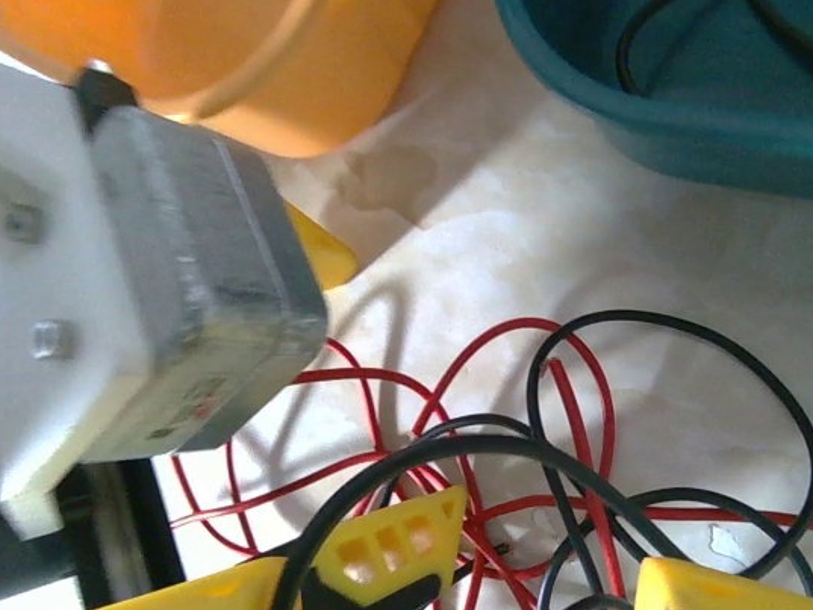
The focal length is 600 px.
Which way must the teal bin at column 739, row 114 move to reach the orange bin at column 288, row 73, left or right?
left

The orange bin at column 288, row 73 is the target. Does the teal bin at column 739, row 114 need to go farther from the camera or closer to it to reach it? Answer with one word.
farther

